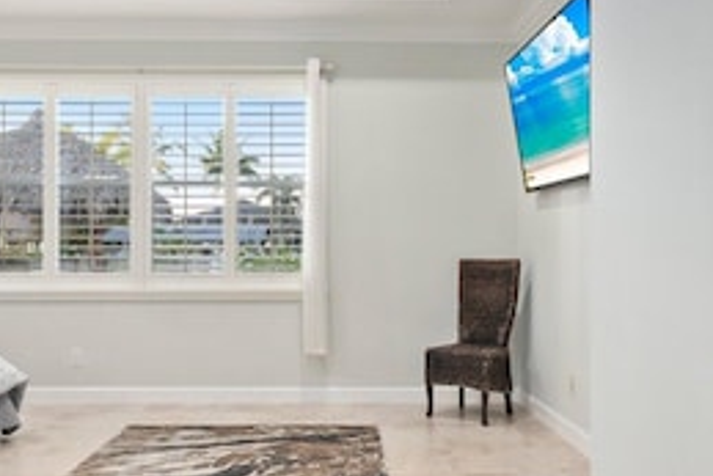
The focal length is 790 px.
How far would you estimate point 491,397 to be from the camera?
5.50 meters

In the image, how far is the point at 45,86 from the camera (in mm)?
5486

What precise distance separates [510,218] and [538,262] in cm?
65

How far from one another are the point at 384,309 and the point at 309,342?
569 millimetres

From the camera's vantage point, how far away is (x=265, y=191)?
5.58 m

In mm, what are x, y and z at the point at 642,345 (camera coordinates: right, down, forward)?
(731, 274, 2045)

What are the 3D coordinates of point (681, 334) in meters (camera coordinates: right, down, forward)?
(0.74, 0.22, 1.84)

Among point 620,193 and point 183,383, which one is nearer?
point 620,193

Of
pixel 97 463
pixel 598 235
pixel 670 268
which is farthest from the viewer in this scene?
pixel 97 463

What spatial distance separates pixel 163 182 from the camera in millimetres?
5564

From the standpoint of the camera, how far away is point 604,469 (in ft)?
7.52

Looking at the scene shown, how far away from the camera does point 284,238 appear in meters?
5.60

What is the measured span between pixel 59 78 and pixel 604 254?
4.38 metres

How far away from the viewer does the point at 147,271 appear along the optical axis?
5.53 meters

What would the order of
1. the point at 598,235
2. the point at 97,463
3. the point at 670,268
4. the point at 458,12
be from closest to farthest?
1. the point at 670,268
2. the point at 598,235
3. the point at 97,463
4. the point at 458,12

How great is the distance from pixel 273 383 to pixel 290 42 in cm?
238

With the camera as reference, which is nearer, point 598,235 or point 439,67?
point 598,235

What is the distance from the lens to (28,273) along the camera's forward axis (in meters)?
5.49

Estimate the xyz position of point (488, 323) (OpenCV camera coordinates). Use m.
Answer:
(0.86, 0.56, 5.20)

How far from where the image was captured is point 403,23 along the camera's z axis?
5441 millimetres

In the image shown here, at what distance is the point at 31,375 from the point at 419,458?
115 inches

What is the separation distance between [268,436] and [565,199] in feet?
7.02

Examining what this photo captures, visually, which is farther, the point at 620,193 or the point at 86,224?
the point at 86,224
